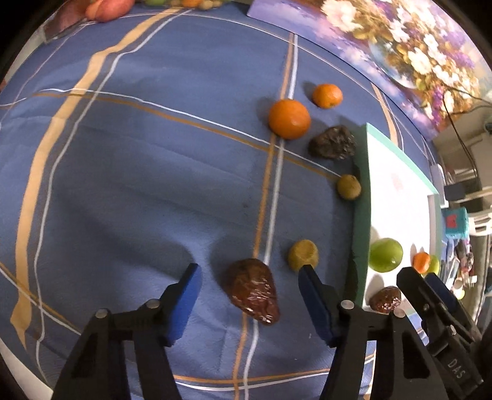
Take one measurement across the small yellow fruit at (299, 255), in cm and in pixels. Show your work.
Physical size ≈ 2.4 cm
Edges: (287, 258), (318, 251)
Apparent size = √((318 - 287)² + (258 - 251)²) = 32 px
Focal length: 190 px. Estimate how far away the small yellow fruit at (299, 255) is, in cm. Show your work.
Depth = focal length · physical size / apparent size = 190 · 2.4 / 32 = 14.2 cm
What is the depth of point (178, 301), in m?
0.077
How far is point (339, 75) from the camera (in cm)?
22.1
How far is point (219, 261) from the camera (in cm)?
13.1
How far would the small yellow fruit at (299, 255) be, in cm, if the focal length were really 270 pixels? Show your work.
Depth = focal length · physical size / apparent size = 270 · 2.4 / 32 = 20.2 cm
